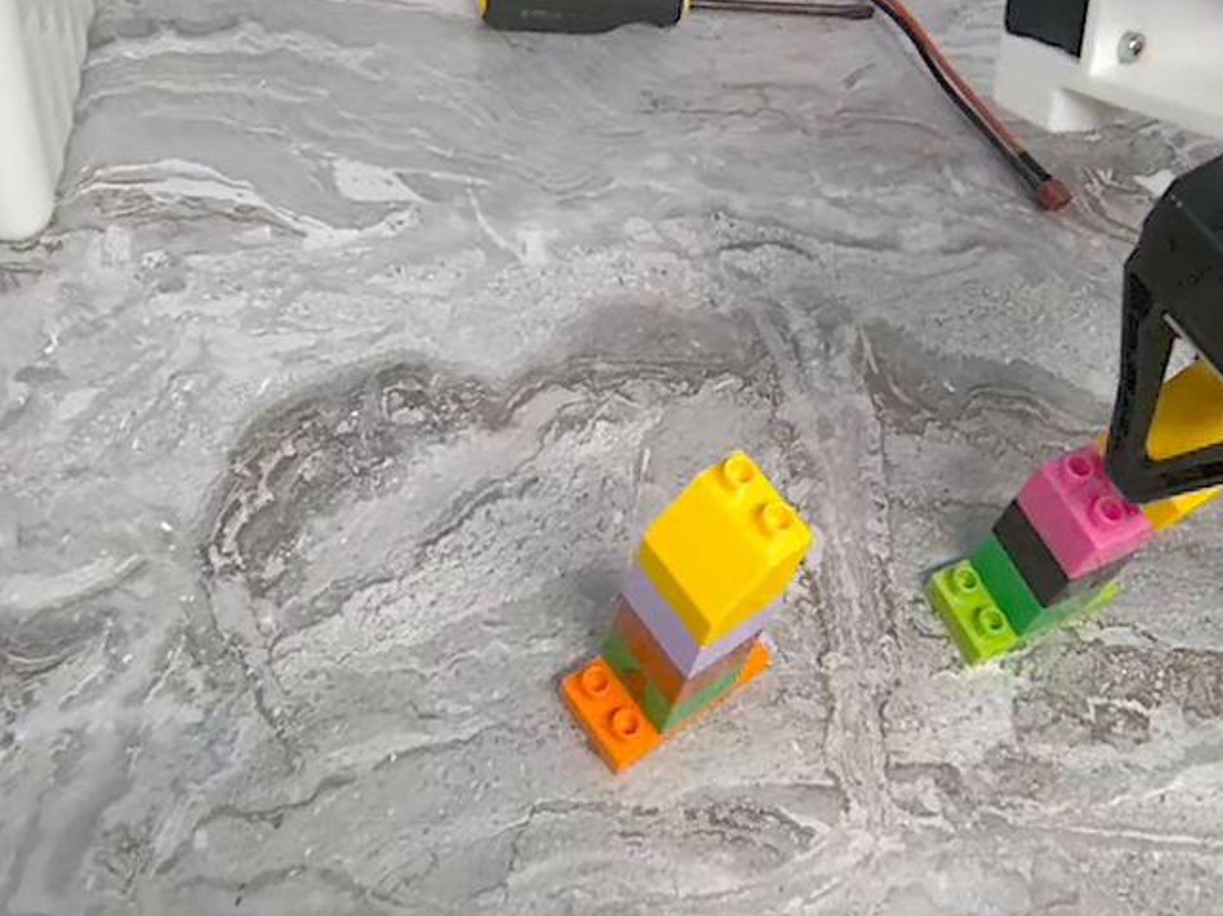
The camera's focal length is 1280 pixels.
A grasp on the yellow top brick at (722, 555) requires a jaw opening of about 0.04m.
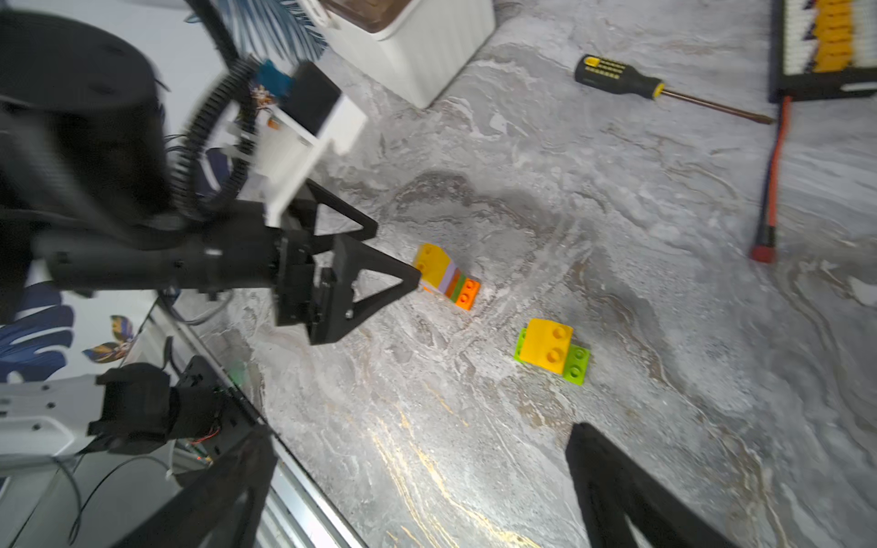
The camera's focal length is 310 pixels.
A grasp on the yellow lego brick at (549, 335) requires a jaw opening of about 0.03m.
